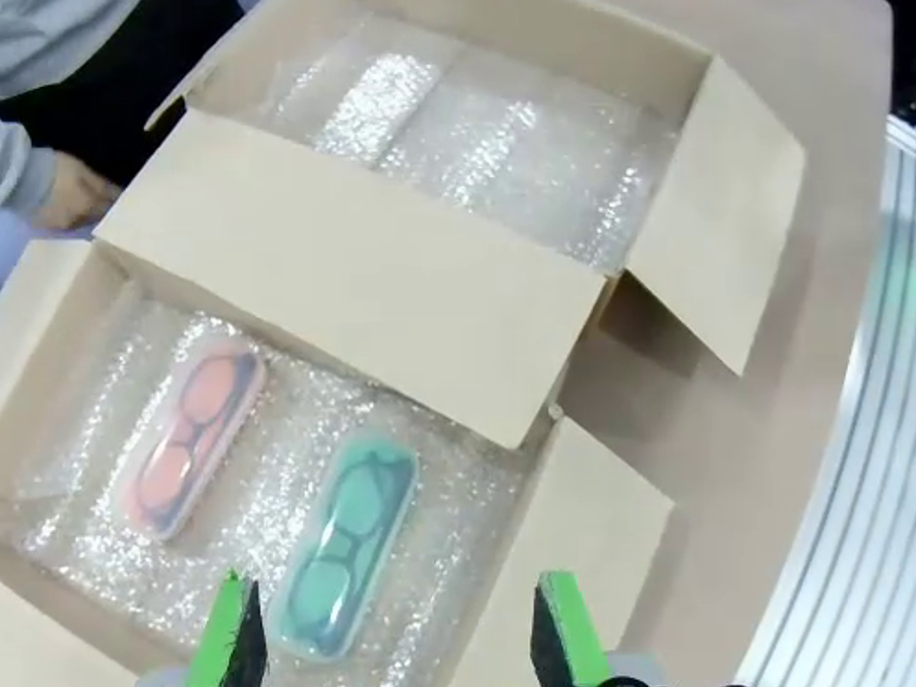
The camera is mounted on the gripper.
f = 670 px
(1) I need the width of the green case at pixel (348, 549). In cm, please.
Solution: 5.5 centimetres
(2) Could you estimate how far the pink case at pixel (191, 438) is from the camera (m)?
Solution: 0.509 metres
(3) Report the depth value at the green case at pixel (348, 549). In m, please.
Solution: 0.457 metres
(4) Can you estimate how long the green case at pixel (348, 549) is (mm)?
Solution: 164 millimetres
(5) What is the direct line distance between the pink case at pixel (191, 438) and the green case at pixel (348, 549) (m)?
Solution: 0.154 metres
